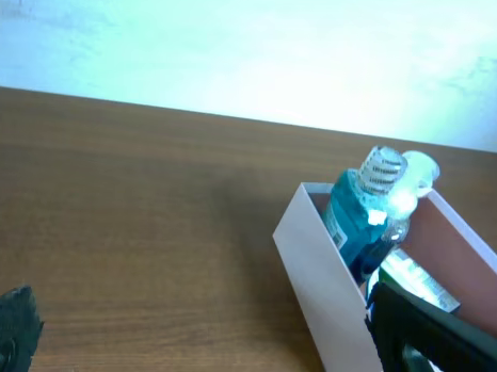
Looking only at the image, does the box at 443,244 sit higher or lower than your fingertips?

higher

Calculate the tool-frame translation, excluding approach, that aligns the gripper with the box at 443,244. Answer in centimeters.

28.9 centimeters to the right, 18.4 centimeters down

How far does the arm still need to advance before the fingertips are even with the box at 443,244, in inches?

10.8 inches

